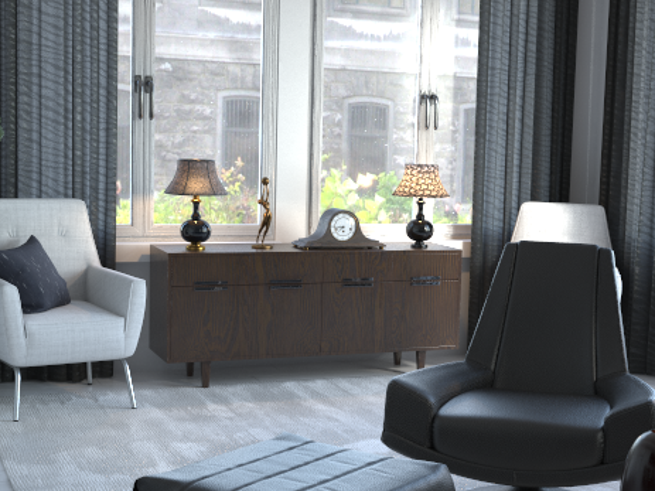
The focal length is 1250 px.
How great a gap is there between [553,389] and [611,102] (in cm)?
268

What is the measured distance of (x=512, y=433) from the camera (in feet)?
11.8

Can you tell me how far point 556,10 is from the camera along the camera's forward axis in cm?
640

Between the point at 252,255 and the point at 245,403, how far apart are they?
2.24 ft

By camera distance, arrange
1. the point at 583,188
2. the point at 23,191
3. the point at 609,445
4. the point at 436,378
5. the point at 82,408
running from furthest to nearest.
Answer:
the point at 583,188
the point at 23,191
the point at 82,408
the point at 436,378
the point at 609,445

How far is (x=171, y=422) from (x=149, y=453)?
1.46ft

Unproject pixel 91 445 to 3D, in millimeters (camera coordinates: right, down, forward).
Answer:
(-846, 723, 4662)

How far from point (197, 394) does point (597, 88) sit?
2.76m

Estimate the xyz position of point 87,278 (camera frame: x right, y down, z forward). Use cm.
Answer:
(-103, 14, 561)

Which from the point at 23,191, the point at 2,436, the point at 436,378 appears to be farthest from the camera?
the point at 23,191

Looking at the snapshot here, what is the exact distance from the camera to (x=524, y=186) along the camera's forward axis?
21.1ft

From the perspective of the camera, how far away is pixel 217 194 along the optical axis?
556cm

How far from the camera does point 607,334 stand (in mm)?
4047

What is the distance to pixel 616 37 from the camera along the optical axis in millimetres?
6328

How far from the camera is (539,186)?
253 inches

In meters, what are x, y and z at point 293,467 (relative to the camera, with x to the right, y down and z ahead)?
(-0.08, 0.53, 3.04)

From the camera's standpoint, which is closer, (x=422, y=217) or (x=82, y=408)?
(x=82, y=408)

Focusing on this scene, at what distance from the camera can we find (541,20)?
6.37 metres

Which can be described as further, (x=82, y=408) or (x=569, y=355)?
(x=82, y=408)

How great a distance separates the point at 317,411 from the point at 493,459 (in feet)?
5.58

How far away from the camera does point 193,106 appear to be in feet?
19.7

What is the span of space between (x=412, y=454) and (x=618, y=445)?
0.61 meters

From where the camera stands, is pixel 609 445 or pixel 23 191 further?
pixel 23 191
